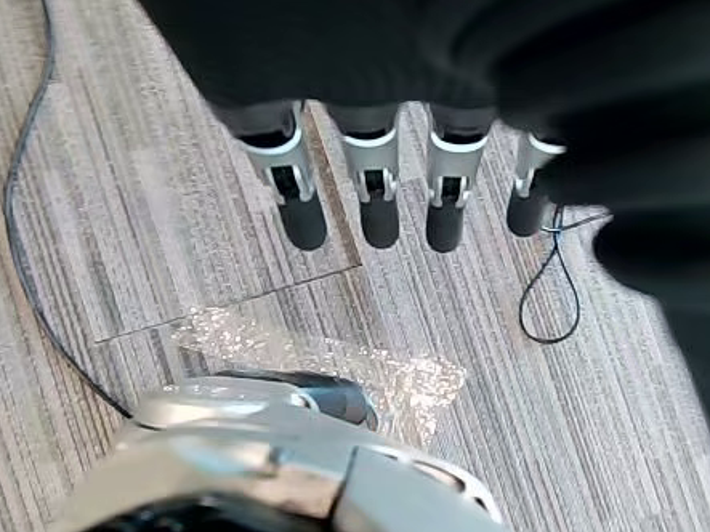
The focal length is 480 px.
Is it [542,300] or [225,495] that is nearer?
[225,495]

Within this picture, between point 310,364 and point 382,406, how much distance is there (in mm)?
109

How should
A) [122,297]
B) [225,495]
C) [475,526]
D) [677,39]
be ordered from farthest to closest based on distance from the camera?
[122,297], [225,495], [475,526], [677,39]

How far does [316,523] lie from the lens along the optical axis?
159mm

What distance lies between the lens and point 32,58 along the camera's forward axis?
663mm

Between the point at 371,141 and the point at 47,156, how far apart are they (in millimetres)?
629

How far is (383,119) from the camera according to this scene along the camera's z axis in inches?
5.12

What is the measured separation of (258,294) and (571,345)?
1.450 ft

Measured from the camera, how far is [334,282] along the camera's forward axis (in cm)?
65.8

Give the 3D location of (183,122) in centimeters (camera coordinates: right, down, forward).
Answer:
(-21.9, -18.5, 66.6)

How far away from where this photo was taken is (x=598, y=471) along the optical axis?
2.082 feet

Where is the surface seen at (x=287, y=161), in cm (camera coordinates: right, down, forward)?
(-1.8, -2.9, 13.7)

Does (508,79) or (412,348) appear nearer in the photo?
(508,79)

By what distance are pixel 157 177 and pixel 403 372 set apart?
0.401 m

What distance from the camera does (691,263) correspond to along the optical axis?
0.208 feet

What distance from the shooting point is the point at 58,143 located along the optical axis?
25.36 inches

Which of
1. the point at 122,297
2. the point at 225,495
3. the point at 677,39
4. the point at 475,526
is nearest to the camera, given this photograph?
the point at 677,39

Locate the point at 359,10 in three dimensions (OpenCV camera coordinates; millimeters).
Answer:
(1, -38, 74)

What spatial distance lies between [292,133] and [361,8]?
5.7 cm

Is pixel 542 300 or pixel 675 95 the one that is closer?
pixel 675 95

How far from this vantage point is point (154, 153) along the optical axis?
65.5cm

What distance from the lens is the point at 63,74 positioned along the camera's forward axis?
0.661 m

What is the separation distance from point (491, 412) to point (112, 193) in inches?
22.08
